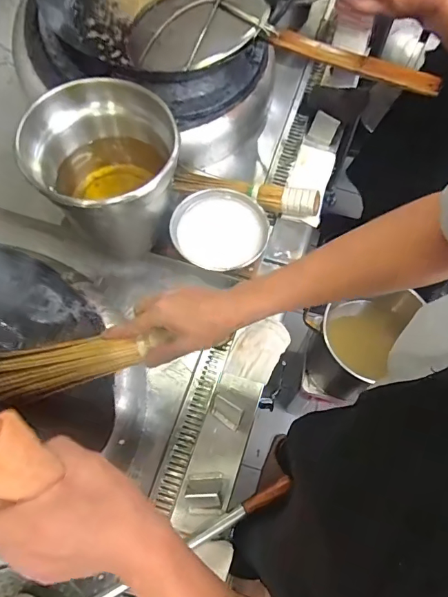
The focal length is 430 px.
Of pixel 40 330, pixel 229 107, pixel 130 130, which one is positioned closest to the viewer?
pixel 40 330

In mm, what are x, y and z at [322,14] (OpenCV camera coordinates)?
(264, -713, 1194)

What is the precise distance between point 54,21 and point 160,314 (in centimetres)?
68.1

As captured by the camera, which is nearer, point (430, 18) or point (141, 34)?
point (430, 18)

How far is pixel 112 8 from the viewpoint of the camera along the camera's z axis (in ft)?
3.198

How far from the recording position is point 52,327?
0.679 m

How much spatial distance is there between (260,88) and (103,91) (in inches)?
15.69

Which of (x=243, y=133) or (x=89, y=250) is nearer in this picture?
(x=89, y=250)

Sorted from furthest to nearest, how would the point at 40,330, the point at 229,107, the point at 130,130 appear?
the point at 229,107, the point at 130,130, the point at 40,330

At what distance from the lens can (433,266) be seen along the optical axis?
447 mm

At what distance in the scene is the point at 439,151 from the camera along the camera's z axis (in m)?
1.184

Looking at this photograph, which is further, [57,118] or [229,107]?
[229,107]

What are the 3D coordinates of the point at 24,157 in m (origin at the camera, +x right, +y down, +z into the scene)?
(-0.280, -0.191, 0.667)

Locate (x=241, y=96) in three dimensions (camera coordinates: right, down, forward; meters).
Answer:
(0.044, -0.404, 0.951)

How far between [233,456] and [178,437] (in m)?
0.132

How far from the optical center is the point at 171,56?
0.859m

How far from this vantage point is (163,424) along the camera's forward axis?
2.527ft

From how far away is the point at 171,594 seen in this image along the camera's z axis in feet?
0.936

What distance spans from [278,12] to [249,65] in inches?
4.20

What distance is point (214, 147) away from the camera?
988 millimetres

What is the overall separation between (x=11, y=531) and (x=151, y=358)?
268 millimetres

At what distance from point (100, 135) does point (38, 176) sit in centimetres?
17.2

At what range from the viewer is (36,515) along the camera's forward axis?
28.4cm
